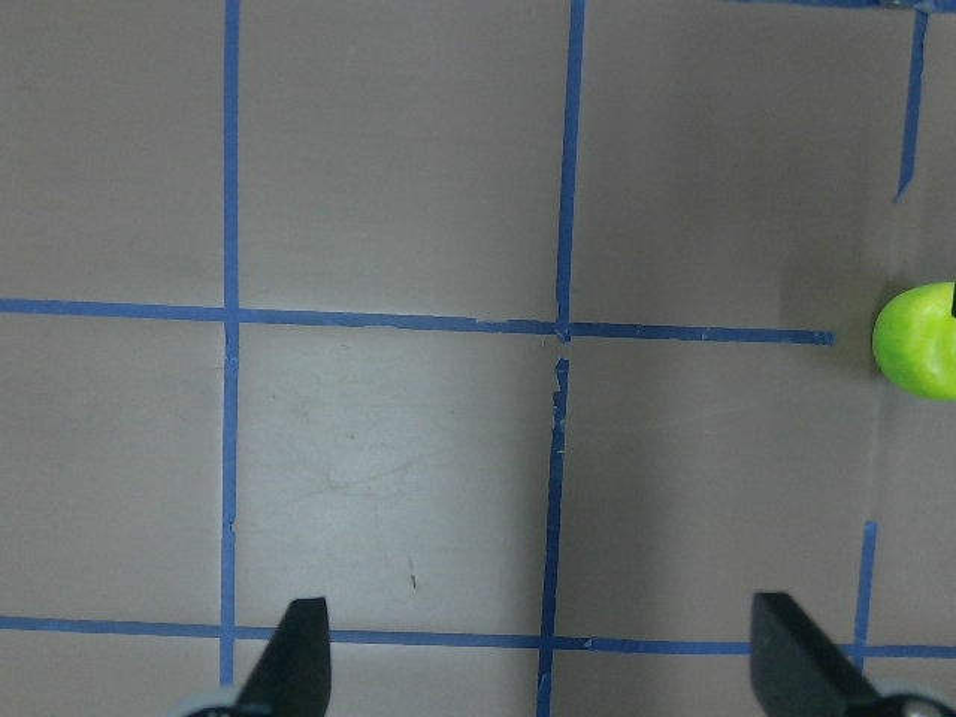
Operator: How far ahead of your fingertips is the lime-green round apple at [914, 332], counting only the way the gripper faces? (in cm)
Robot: 30.1
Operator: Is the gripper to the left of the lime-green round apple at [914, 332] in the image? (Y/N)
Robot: Y
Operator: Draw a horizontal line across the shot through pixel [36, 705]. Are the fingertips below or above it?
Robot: above
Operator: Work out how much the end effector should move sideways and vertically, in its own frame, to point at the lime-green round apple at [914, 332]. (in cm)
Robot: 26.8 right; 4.3 up
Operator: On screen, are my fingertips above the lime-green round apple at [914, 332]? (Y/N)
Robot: N
